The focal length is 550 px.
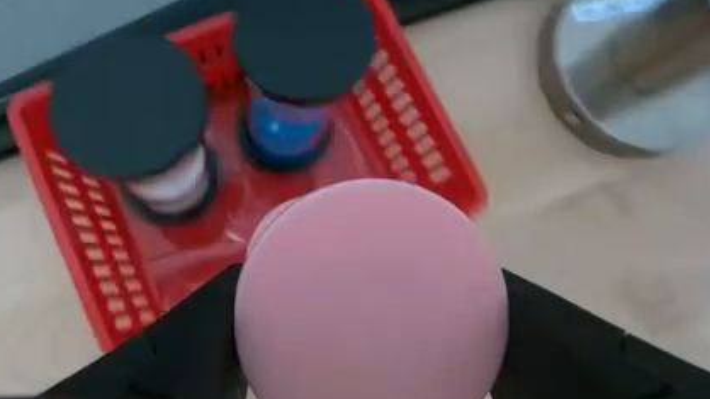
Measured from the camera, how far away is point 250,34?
0.166 m

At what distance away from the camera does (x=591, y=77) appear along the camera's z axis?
0.283 meters

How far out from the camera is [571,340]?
2.99 inches

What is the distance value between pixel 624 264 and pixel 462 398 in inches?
9.11

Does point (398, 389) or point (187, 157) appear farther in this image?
point (187, 157)

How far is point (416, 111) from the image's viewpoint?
0.235m

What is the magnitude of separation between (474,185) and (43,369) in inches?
7.73

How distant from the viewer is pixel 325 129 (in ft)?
0.813

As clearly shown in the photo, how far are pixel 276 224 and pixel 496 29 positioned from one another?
24.9cm

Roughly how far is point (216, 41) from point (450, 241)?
0.542 feet

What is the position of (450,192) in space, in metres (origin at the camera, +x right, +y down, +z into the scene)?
(0.039, -0.003, 0.229)

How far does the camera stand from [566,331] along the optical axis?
0.078m

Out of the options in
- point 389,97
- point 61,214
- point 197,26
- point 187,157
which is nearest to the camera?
point 187,157

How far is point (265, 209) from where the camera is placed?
0.842ft

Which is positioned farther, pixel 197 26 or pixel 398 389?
pixel 197 26

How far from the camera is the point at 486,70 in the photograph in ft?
0.964

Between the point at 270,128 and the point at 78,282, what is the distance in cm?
9.5

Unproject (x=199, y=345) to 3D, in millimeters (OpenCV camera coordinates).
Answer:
(-20, 19, 71)

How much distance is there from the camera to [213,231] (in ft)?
0.820

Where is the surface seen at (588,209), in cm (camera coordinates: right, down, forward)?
(11.7, 0.5, 28.8)

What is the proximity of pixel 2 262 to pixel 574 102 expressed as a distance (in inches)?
11.03

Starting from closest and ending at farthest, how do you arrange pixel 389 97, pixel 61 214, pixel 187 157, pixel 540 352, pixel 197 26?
1. pixel 540 352
2. pixel 187 157
3. pixel 61 214
4. pixel 197 26
5. pixel 389 97
